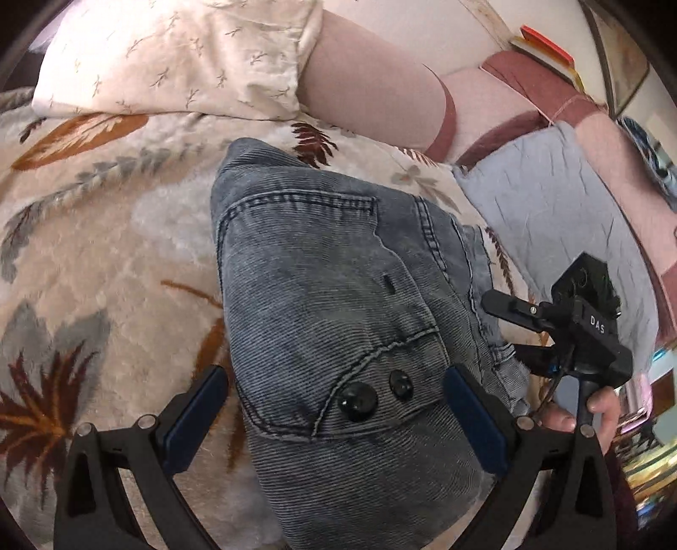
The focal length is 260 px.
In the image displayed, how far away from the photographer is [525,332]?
0.313m

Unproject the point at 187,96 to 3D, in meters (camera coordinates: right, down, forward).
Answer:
(-0.158, -0.210, 0.187)

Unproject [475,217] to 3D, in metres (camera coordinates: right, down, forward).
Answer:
(0.285, -0.150, 0.455)

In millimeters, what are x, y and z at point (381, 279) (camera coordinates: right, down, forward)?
(23, -6, 125)

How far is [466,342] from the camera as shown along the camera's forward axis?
0.429ft

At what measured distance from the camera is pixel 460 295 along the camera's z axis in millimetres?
156

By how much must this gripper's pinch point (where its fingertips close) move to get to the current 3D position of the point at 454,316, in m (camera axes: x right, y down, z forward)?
(0.067, -0.021, 0.003)

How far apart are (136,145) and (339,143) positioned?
263 mm

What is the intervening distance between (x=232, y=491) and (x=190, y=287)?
0.109 meters

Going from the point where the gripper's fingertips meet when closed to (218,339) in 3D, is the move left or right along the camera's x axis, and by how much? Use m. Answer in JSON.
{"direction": "left", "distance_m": 0.060}

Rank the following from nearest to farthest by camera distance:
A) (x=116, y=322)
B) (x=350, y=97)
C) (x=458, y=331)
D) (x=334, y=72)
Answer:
(x=116, y=322)
(x=458, y=331)
(x=334, y=72)
(x=350, y=97)

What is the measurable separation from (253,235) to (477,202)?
0.547m

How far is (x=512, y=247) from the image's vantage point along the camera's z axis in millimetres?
456

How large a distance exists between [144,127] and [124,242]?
153mm

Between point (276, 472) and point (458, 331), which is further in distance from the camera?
point (458, 331)

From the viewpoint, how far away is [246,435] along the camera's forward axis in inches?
4.16

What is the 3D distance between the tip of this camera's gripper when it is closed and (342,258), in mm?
51

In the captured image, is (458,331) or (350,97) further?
(350,97)

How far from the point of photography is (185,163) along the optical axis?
16.7 cm

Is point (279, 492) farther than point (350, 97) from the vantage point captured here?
No

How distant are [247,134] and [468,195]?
482mm

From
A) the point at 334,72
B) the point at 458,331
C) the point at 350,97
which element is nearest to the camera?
the point at 458,331

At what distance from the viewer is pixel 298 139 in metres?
0.273

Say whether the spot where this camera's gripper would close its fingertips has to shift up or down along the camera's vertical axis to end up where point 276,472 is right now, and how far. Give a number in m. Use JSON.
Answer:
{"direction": "down", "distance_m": 0.034}

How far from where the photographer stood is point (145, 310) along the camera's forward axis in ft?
0.359

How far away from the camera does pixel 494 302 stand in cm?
16.0

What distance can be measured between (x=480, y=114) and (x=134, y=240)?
76.9 cm
